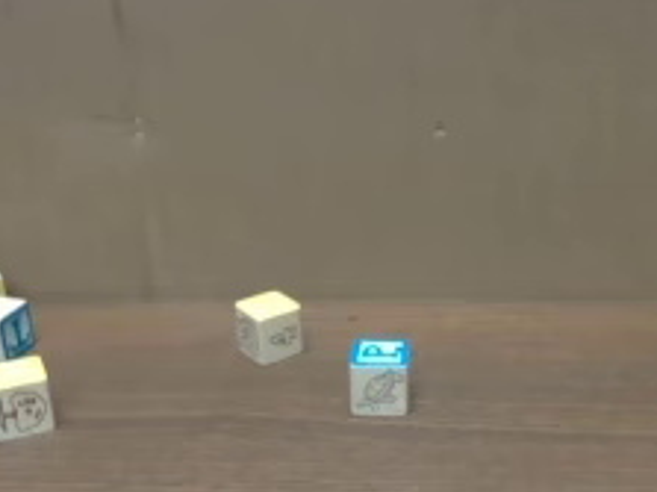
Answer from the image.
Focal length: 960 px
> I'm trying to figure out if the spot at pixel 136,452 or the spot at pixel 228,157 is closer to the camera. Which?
spot at pixel 136,452
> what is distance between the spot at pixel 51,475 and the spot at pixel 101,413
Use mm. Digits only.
57
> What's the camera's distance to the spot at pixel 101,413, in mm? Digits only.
505
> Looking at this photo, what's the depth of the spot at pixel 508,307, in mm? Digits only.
611
